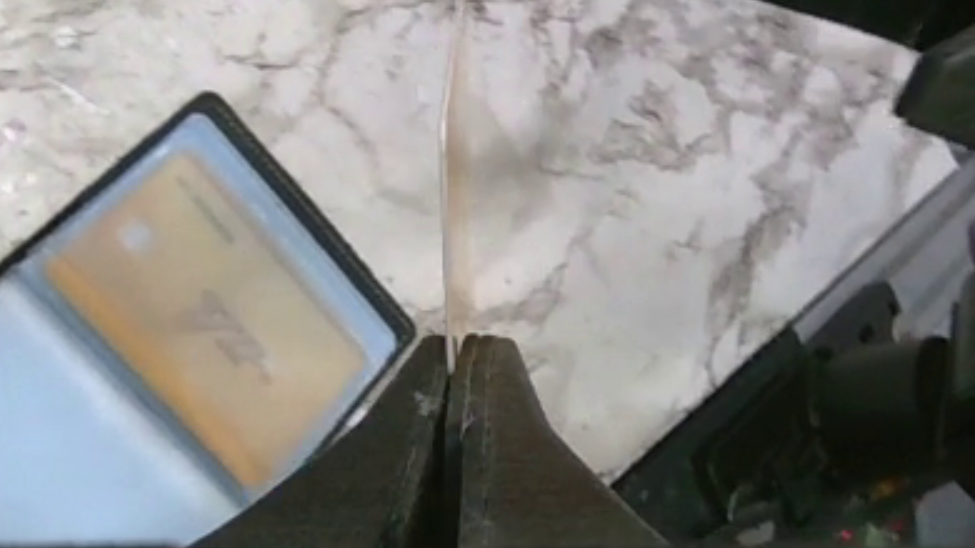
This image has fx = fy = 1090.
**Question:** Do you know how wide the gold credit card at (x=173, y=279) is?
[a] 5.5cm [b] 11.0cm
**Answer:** [a] 5.5cm

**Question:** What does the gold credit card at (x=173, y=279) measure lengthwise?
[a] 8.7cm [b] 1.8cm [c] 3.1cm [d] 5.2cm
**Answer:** [a] 8.7cm

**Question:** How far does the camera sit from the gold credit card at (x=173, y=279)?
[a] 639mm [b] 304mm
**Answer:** [b] 304mm

